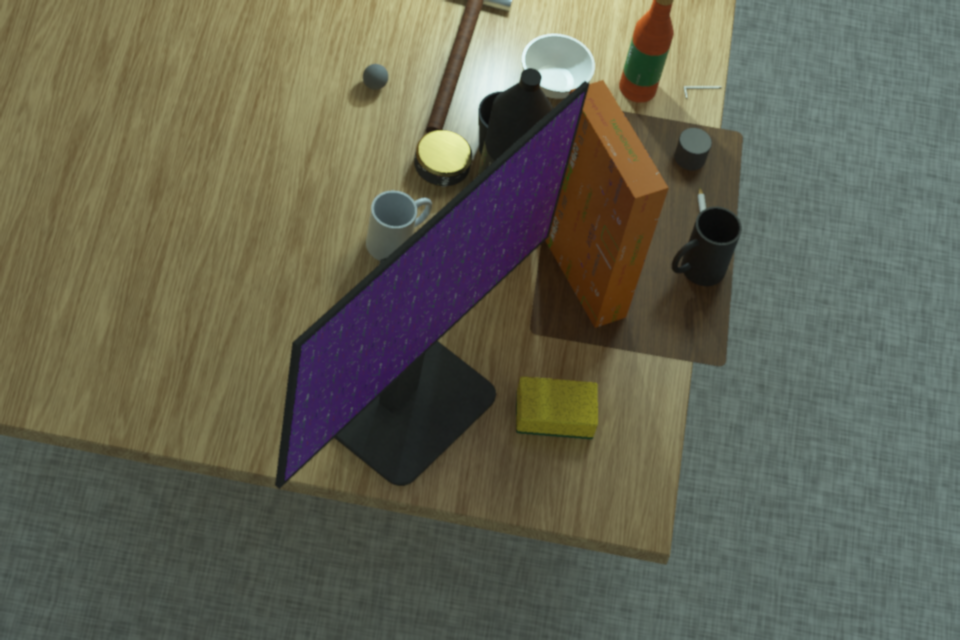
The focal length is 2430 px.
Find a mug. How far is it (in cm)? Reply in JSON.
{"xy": [393, 222], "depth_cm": 355.8}
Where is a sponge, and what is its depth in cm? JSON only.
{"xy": [556, 408], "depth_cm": 338.8}
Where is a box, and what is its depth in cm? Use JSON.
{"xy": [606, 209], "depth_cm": 335.0}
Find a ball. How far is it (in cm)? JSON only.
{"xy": [375, 76], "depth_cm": 367.4}
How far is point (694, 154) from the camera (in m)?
3.665
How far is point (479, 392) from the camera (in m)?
3.422
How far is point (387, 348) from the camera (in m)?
3.150
